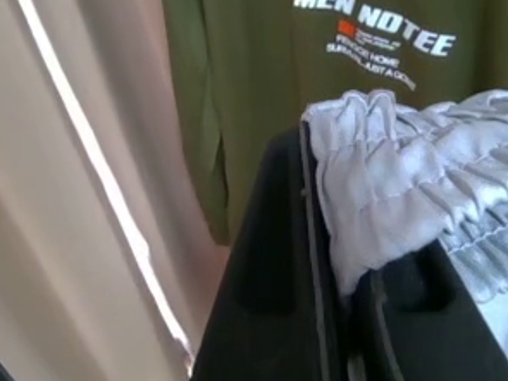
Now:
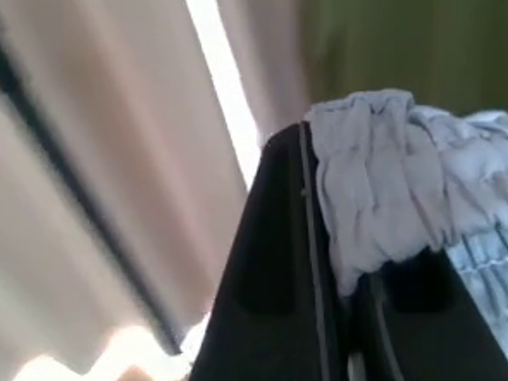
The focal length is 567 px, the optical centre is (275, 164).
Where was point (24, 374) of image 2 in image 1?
out of view
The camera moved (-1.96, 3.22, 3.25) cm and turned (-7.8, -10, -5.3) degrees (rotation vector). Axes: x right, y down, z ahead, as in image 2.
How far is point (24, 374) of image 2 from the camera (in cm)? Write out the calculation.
Match in image 1: out of view, so can't triangulate
Depth by eye ~ 103.8 cm
